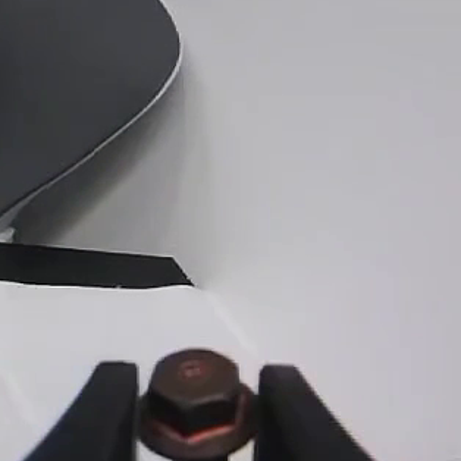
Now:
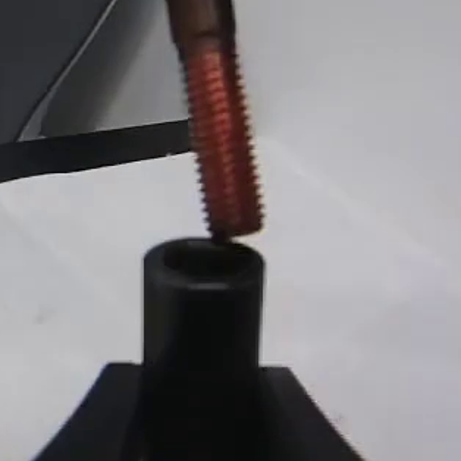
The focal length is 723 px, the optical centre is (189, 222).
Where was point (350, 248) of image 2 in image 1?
hidden
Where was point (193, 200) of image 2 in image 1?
[128, 337]
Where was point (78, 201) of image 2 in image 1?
[27, 315]
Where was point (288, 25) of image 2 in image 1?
[254, 205]
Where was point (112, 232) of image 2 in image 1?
[48, 352]
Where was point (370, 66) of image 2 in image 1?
[312, 263]
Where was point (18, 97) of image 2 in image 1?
[1, 191]
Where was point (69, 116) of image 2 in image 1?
[41, 214]
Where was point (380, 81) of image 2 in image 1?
[318, 278]
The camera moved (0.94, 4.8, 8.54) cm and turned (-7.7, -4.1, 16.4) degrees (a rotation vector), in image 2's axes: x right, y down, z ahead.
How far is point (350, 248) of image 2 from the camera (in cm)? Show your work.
Match in image 1: hidden, so can't triangulate
Depth by eye ≈ 74.4 cm
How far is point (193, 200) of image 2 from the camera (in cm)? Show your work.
Match in image 1: (128, 337)
Lens distortion: small
With the camera's turn undone = (128, 337) rotated by (7.7, 4.1, -16.4) degrees = (200, 245)
Shift in y = 245 - 200 = 45 px
Pixels from centre = 245 - 222 = 23 px
Depth = (focal length * move down - pixels from centre * move ahead) / shift = (723 * 4.8 - 23 * 8.54) / 45 = (3470.4 - 196.42) / 45 = 3273.98 / 45 = 72.8 cm
